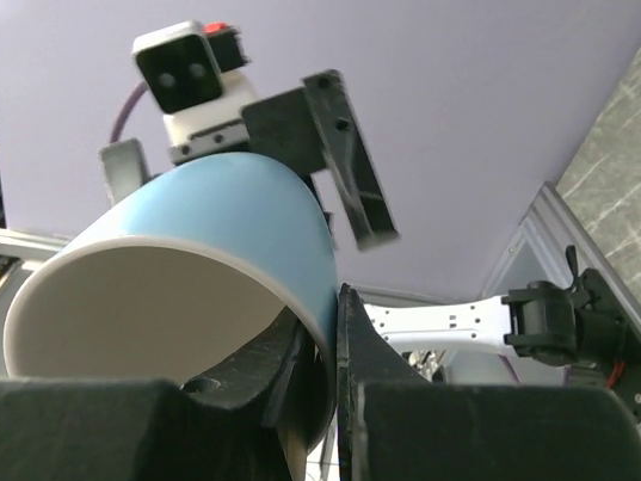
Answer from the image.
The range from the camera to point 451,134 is 0.71 m.
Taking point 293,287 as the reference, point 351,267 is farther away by 0.77 m.
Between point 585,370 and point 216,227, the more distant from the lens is point 585,370.
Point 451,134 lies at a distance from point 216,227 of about 0.66 m.
